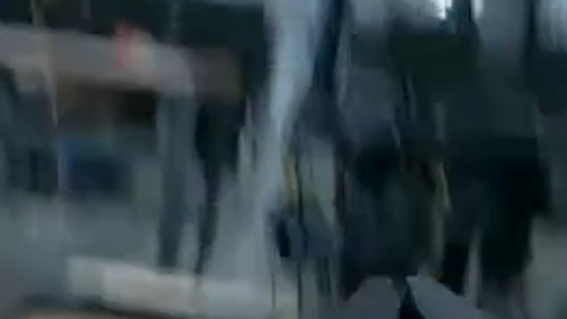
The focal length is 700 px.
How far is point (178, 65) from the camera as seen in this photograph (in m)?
2.429

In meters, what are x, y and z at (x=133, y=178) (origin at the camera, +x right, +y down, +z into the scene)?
(-0.515, 0.069, 2.458)

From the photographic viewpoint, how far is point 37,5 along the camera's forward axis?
2493 mm

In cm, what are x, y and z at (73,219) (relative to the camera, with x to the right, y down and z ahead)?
(-73.0, 21.3, 248.7)

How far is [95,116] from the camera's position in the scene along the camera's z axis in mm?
2493

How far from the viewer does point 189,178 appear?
2400mm

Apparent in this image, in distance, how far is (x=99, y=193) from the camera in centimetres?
248.1

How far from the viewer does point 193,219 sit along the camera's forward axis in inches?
93.65

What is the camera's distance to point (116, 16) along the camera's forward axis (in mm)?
2472

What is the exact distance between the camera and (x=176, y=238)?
94.16 inches

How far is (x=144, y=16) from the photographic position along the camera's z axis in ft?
8.051

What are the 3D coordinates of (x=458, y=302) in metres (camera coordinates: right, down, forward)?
(0.024, 0.020, 0.092)
